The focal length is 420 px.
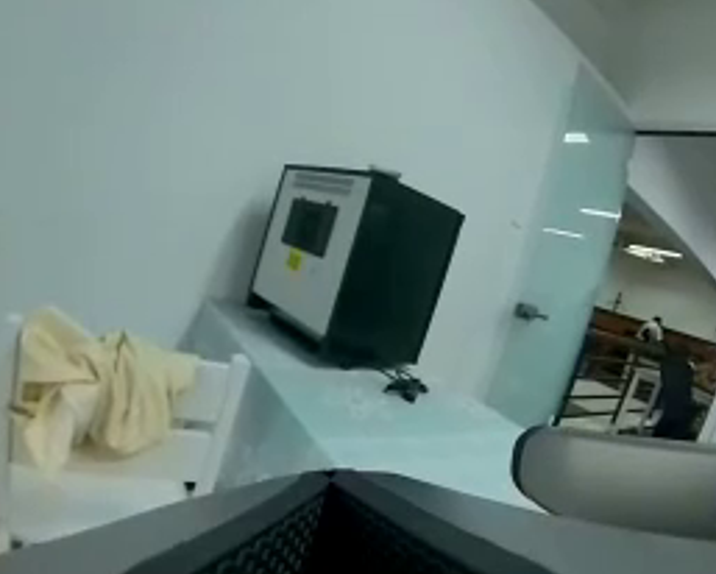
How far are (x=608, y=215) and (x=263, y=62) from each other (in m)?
2.301

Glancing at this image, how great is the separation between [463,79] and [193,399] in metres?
1.681

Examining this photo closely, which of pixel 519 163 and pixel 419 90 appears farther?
pixel 519 163

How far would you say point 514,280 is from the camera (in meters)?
2.101

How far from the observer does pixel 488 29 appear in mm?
1713

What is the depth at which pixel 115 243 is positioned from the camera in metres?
1.157

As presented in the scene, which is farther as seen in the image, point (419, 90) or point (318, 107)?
point (419, 90)

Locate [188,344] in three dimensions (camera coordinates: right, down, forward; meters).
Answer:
(-0.568, 0.197, 1.341)

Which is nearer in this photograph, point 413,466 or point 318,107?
point 413,466

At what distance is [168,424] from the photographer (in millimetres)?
557

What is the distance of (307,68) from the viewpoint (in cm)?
132.8

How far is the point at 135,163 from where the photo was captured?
3.706ft

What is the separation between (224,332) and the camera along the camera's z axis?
3.641 ft

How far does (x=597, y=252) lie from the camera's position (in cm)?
247.6

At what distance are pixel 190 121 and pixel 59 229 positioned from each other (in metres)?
0.519

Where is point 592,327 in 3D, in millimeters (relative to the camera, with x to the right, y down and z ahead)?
(1598, 287, 2699)

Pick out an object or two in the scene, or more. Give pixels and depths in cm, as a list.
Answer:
- garment (87,385): 45.8 cm

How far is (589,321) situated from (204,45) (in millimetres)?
2631
